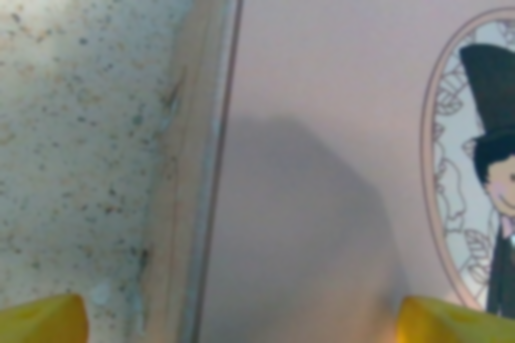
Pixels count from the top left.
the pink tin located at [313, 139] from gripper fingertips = 5 centimetres
